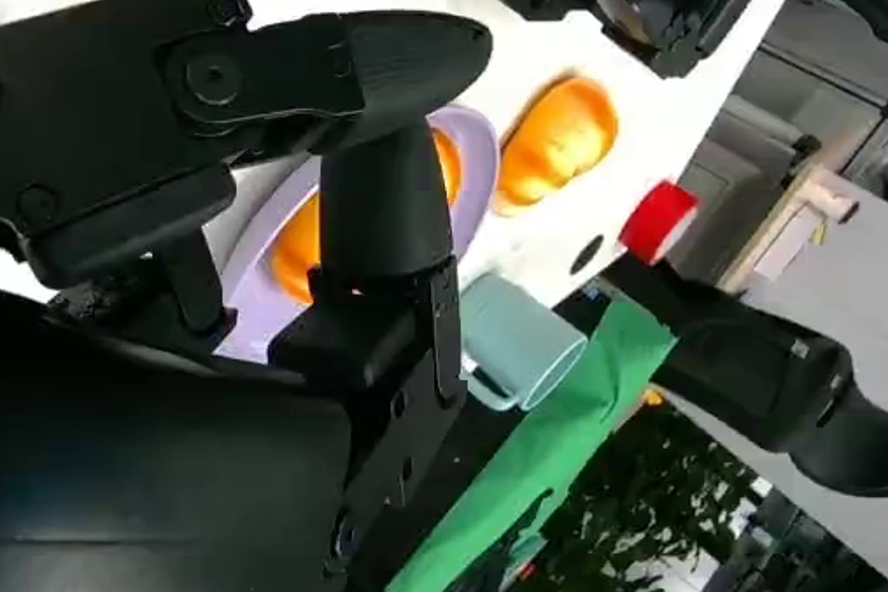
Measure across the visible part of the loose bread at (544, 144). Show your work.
Physical size ~ 5.4 cm
Opposite edges: (519, 119), (576, 176)
Size in pixels = sqrt((576 - 519)**2 + (176 - 119)**2) = 81 px
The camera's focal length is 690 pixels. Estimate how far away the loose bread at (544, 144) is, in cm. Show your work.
Distance from the camera = focal length * physical size / size in pixels = 690 * 5.4 / 81 = 46.0 cm
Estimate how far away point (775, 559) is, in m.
4.11
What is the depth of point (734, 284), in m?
2.11
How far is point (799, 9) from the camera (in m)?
2.16
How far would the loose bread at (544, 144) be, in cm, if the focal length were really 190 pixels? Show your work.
Distance from the camera = focal length * physical size / size in pixels = 190 * 5.4 / 81 = 12.7 cm
